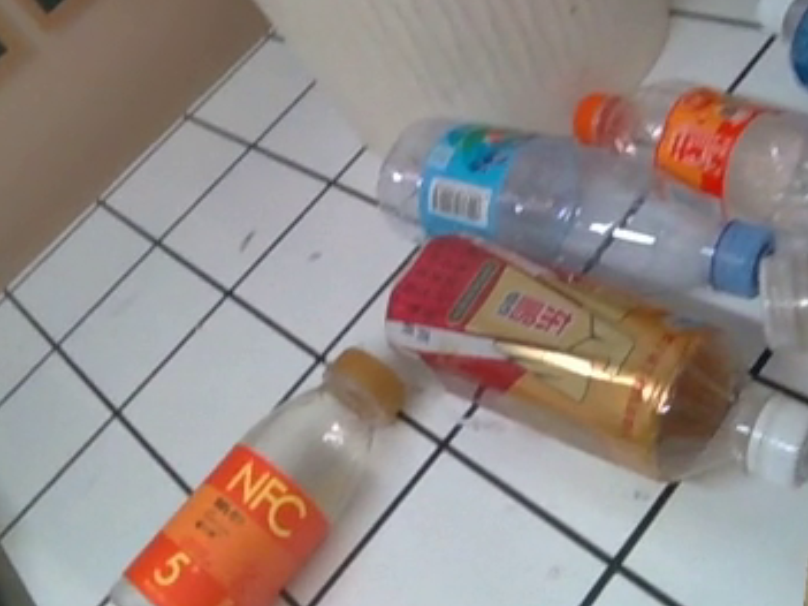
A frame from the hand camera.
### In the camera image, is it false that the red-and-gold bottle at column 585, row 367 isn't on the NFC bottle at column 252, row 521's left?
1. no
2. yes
1.

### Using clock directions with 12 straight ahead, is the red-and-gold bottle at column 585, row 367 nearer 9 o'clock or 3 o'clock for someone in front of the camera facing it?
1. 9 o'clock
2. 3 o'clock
1.

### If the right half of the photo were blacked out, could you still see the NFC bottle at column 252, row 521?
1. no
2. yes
2.

